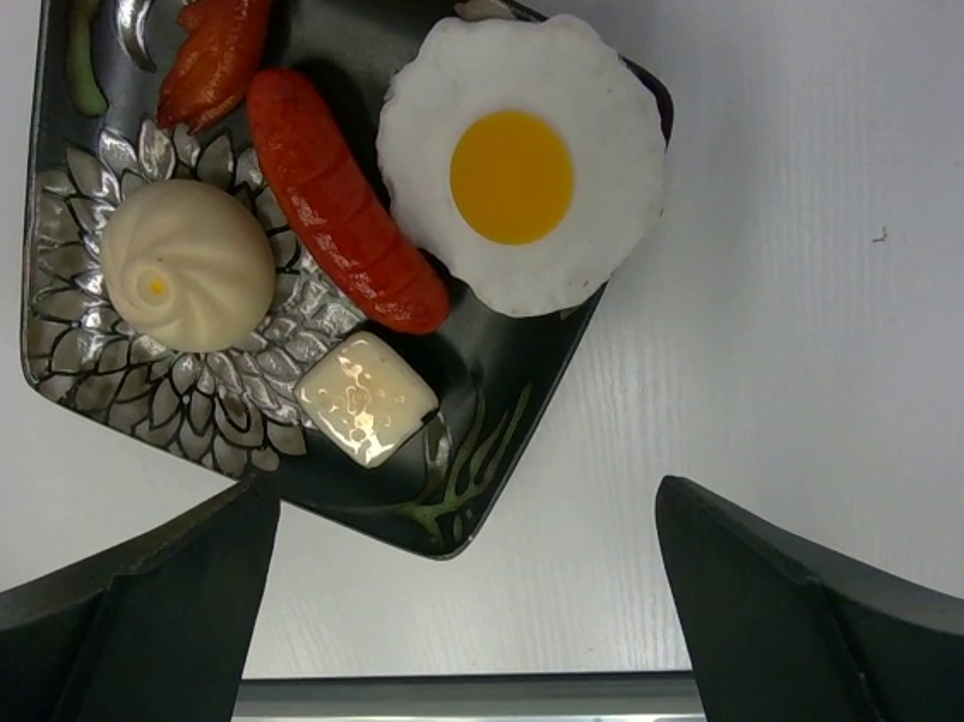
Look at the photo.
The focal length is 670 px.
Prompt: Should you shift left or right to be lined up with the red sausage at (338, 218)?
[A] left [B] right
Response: A

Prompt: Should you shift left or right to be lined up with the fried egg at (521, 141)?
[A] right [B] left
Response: A

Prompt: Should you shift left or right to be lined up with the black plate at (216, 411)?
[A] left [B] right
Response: A

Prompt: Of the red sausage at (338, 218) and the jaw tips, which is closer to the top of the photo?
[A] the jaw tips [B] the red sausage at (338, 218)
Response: B

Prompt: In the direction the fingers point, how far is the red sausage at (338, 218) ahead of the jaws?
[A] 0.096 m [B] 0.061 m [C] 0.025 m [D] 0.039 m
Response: A

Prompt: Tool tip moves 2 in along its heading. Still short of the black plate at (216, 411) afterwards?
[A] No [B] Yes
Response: B

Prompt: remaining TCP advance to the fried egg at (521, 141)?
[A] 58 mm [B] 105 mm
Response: B

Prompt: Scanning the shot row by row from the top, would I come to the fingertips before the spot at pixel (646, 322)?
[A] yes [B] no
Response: B

